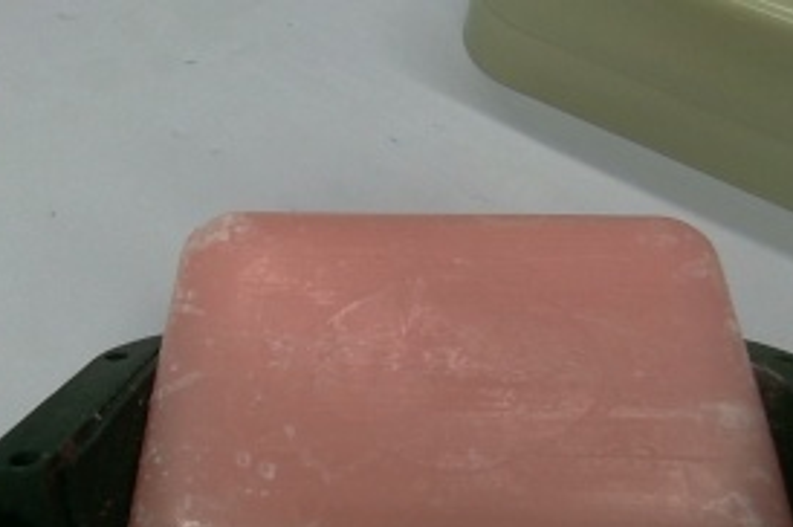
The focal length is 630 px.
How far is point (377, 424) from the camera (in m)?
0.069
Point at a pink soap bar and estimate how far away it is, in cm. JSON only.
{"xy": [458, 435], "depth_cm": 6.8}
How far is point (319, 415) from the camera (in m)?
0.069
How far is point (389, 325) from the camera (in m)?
0.074
